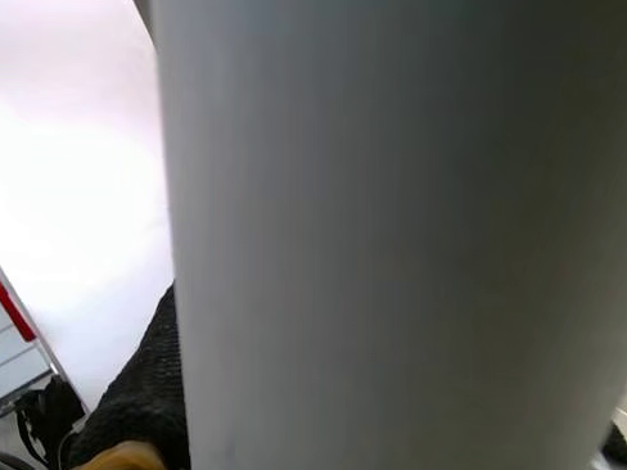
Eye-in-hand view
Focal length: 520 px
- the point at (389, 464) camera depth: 5.2 centimetres.
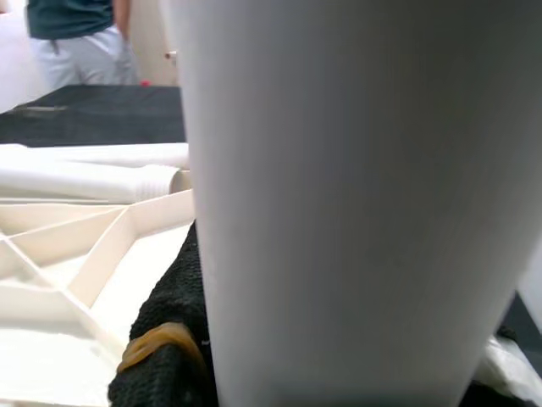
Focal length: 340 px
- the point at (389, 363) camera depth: 6.1 centimetres.
